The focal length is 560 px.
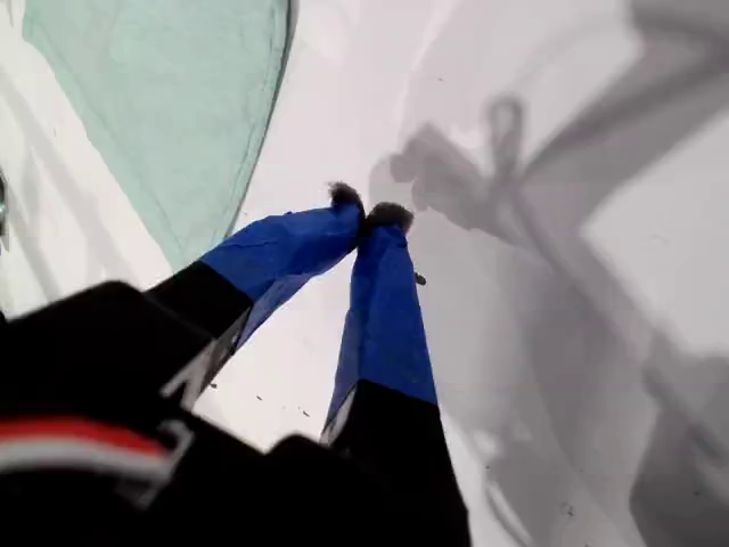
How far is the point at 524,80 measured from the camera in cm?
16.1

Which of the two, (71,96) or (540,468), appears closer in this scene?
(540,468)

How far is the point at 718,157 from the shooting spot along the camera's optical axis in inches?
5.17

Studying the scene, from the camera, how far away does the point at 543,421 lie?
0.18 meters

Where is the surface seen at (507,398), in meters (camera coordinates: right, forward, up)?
(0.049, 0.189, -0.042)

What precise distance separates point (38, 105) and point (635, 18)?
18.58 inches

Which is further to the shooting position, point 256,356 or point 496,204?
point 256,356

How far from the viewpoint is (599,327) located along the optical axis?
161mm

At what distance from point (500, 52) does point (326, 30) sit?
7.7 cm

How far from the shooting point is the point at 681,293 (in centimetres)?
14.3

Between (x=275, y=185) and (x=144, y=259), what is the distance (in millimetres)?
167

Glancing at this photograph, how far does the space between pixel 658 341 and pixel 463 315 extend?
62mm

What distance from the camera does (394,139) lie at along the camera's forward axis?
199 millimetres

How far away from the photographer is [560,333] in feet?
0.56

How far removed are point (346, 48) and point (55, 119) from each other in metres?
0.33

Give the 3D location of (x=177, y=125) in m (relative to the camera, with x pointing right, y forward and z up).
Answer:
(-0.100, 0.305, 0.080)

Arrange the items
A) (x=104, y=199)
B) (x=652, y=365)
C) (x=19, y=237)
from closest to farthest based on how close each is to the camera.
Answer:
(x=652, y=365)
(x=104, y=199)
(x=19, y=237)

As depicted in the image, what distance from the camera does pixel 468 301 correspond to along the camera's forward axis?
7.54 inches

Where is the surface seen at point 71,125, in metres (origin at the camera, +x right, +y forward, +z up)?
(-0.215, 0.418, 0.110)

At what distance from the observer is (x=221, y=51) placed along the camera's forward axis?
10.28 inches

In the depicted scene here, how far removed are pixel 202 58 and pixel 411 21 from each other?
132mm

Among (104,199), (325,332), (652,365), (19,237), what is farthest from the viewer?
(19,237)

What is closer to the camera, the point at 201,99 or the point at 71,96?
the point at 201,99
